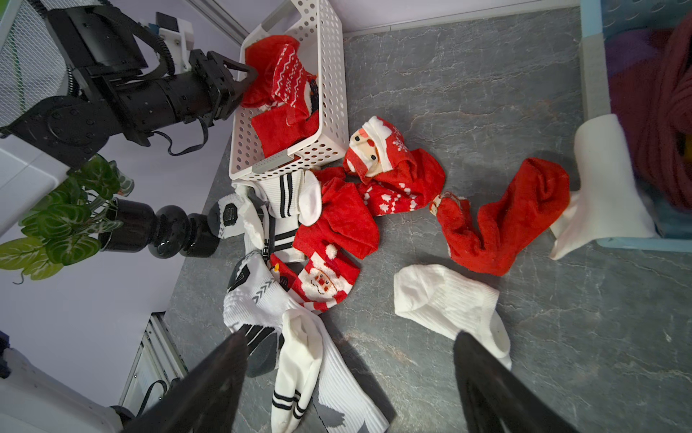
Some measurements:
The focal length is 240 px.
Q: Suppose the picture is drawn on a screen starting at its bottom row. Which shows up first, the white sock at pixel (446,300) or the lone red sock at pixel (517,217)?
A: The white sock.
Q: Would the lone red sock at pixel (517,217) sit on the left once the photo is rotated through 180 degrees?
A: Yes.
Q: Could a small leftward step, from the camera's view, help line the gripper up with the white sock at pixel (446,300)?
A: No.
